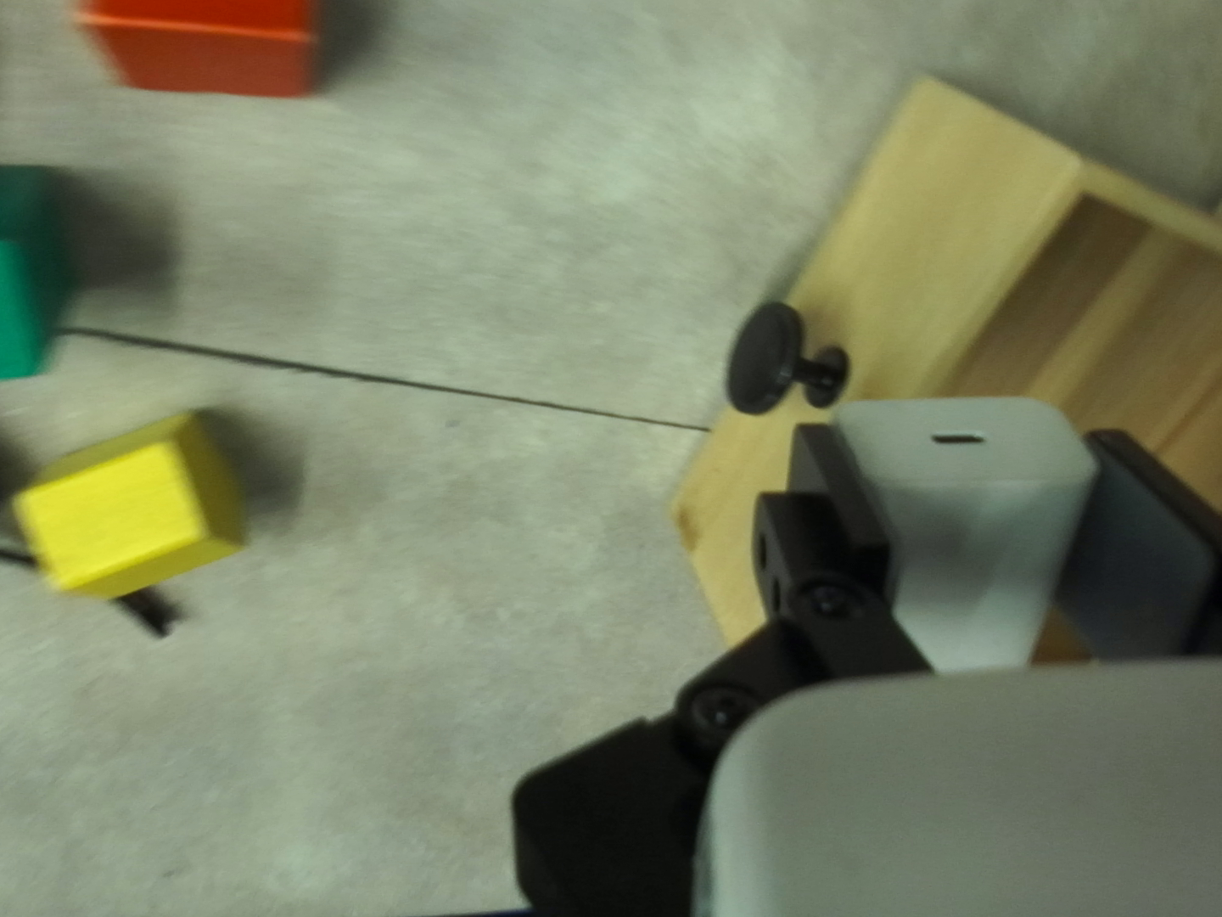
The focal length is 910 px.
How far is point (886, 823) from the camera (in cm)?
6.9
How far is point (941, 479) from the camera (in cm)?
13.8
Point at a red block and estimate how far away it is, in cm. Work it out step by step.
Position in the image: (186, 46)
Edge pixels: (104, 48), (315, 48)
Size in the image = 315 - 104 = 211 px
Actual size ≈ 3.9 cm
Depth = focal length × actual size / size in the image = 910 × 3.9 / 211 = 16.8 cm
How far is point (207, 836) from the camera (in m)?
0.37
